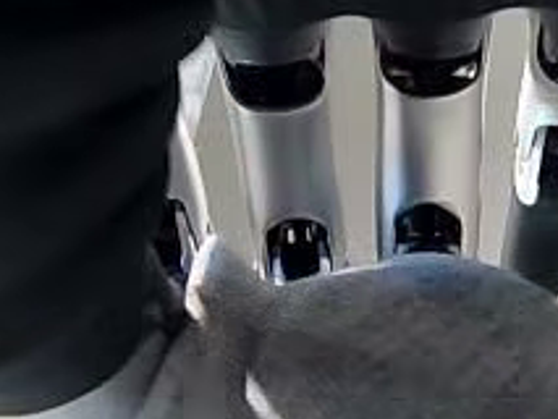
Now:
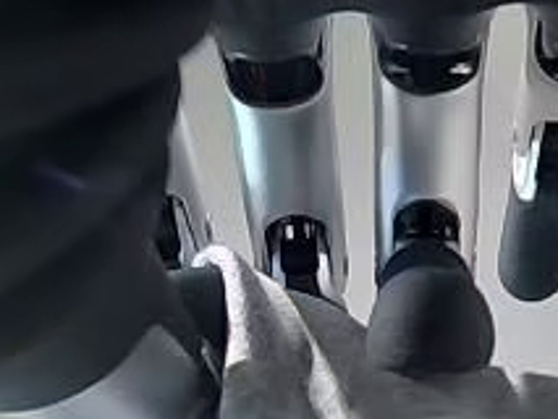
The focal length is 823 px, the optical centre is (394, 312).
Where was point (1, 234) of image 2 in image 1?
on the gripper
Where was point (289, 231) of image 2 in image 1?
on the gripper
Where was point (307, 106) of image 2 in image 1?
on the gripper
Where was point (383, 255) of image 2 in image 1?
on the gripper
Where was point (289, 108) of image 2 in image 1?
on the gripper
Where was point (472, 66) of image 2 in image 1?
on the gripper
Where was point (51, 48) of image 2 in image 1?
on the gripper
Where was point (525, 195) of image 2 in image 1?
on the gripper
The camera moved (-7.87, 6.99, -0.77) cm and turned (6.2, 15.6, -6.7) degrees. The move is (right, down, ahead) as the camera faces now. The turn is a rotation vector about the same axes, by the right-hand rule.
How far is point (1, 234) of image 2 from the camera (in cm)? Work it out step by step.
Match in image 1: it moves with the camera, so can't triangulate
Estimated depth ≈ 6.2 cm
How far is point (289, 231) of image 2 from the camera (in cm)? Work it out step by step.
Match in image 1: it moves with the camera, so can't triangulate
Estimated depth ≈ 15.5 cm
